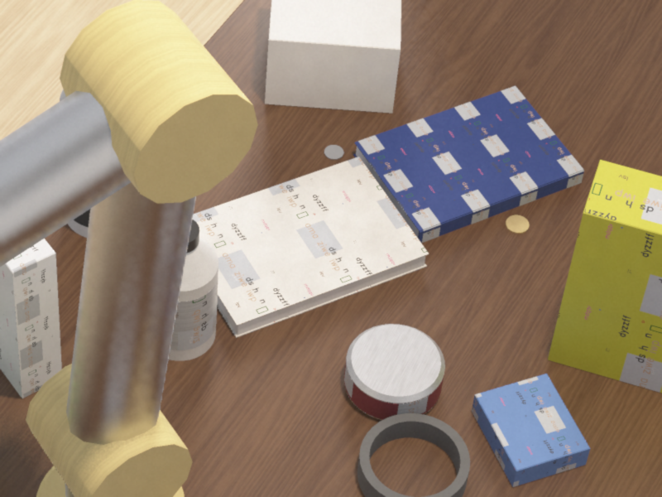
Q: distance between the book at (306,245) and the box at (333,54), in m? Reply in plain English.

As the crow flies, the book at (306,245) to the box at (333,54) is 0.20 meters.

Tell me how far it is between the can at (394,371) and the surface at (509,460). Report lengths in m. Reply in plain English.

In the real scene, the can at (394,371) and the surface at (509,460) are separated by 0.12 meters, point to point.

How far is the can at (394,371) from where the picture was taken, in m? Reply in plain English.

In camera coordinates, the can at (394,371) has a depth of 1.74 meters.

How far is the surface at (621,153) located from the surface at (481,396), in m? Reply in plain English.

The actual distance between the surface at (621,153) and the surface at (481,396) is close to 0.35 meters.

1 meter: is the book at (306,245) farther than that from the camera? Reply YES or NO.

YES

